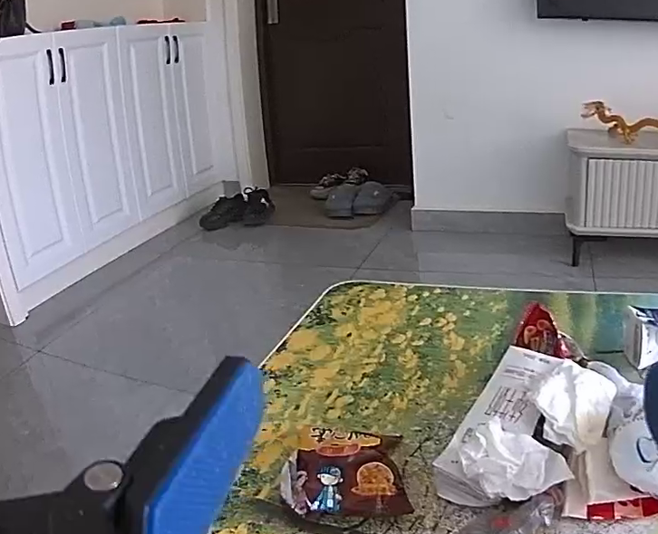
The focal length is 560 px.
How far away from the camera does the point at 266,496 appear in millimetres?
394

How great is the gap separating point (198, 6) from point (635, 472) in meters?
2.861

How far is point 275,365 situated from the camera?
1.847 feet

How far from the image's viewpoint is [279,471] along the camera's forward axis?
419 mm

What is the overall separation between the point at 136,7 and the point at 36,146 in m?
1.070

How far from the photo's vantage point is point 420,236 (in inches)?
83.82

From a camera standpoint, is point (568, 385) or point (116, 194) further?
point (116, 194)

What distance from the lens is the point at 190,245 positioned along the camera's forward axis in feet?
7.710

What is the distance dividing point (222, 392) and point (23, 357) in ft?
5.862

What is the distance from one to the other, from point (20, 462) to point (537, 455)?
1.252 metres

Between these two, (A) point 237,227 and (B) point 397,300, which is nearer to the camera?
(B) point 397,300

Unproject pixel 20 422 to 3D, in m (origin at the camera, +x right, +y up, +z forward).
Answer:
(-0.838, -0.420, 1.278)

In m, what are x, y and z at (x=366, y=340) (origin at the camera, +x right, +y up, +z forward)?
(0.038, -0.078, 0.584)

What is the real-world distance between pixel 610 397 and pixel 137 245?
2.253 m

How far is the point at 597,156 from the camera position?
5.018ft

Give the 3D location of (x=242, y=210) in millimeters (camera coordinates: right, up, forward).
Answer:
(-397, 248, 2507)

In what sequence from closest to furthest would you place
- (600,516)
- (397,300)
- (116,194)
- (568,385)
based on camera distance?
(600,516)
(568,385)
(397,300)
(116,194)

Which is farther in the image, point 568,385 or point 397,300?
point 397,300

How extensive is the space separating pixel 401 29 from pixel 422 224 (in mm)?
994

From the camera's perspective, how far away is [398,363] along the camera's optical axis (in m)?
0.537

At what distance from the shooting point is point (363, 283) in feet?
2.329

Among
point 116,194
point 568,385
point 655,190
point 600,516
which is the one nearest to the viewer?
point 600,516

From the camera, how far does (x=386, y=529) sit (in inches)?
13.76
